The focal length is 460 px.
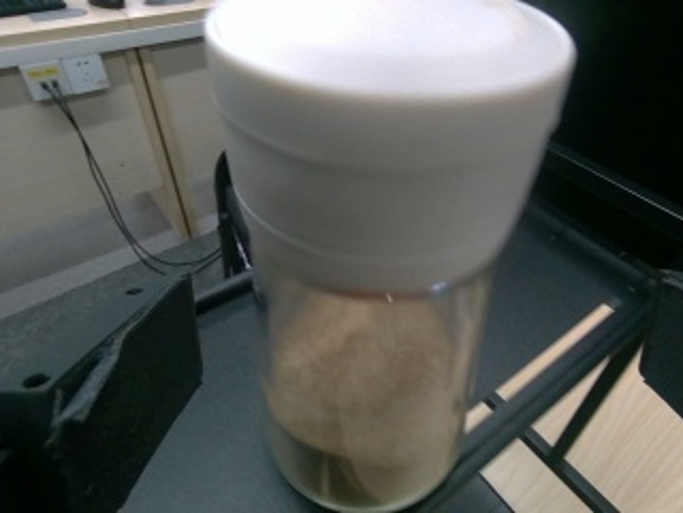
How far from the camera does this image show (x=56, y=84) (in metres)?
1.185

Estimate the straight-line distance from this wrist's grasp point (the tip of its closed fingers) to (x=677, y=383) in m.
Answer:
0.057

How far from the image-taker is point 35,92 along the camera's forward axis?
3.845 ft

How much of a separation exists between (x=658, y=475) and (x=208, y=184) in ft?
4.753

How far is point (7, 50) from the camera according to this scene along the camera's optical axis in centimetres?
109.9

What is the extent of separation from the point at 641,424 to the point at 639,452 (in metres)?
0.035

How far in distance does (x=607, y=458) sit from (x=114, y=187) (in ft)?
4.685

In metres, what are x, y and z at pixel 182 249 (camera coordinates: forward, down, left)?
(1.573, -0.025, 0.524)

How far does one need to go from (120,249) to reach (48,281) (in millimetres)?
221

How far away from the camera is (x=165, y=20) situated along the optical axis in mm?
1254

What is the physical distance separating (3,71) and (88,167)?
0.300m

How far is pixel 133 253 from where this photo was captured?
1.559 meters

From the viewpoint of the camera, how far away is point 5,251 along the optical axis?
1.377 meters

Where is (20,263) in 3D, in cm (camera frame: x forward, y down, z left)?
(141.7, 2.2, 93.9)

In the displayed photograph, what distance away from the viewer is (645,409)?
1.616 ft

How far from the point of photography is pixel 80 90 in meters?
1.222

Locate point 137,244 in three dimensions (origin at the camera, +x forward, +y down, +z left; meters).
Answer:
(1.548, -0.038, 0.658)

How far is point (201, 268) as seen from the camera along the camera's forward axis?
150.7 cm

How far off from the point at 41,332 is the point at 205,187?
63.3 centimetres
